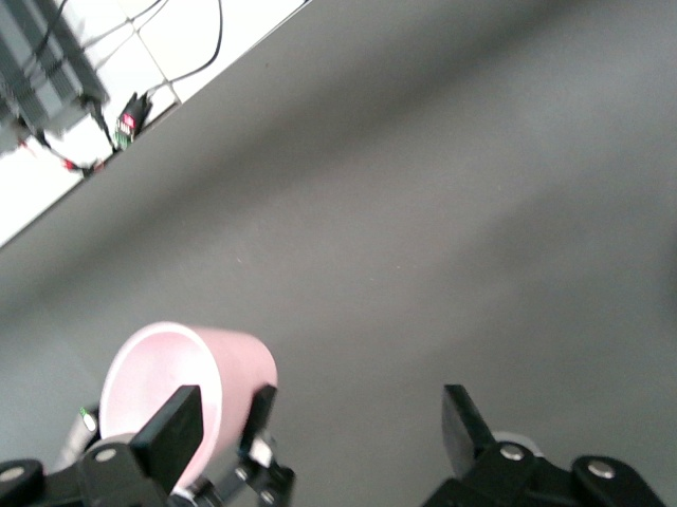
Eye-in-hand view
closest to lens, the spot at pixel 242,476 or the spot at pixel 402,193 = spot at pixel 242,476
depth reading for the spot at pixel 646,297 (cm) = 52.4
the spot at pixel 650,24 z-depth (cm) = 47.2
the spot at pixel 462,208 camera range (cm) = 55.4
lens-to-spot at pixel 263,239 distance (cm) = 62.5
spatial distance the spot at pixel 462,208 to the spot at pixel 242,476 (cm) = 45.0
Euclidean the spot at pixel 540,467–the spot at pixel 402,193 (cm) = 48.9
measured depth of the spot at pixel 540,467 (cm) = 10.0
